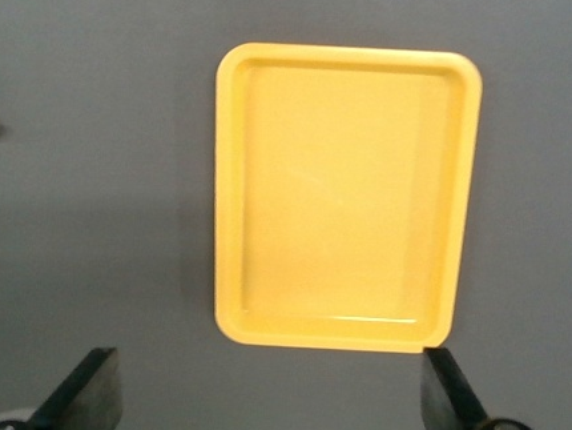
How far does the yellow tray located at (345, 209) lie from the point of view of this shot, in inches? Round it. 23 inches
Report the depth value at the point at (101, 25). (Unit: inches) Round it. 21 inches
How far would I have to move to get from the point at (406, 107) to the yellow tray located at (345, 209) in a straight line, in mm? 129 millimeters
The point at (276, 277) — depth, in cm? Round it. 60 centimeters
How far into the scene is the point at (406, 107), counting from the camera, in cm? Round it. 54 centimeters
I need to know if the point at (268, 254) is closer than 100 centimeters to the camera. Yes
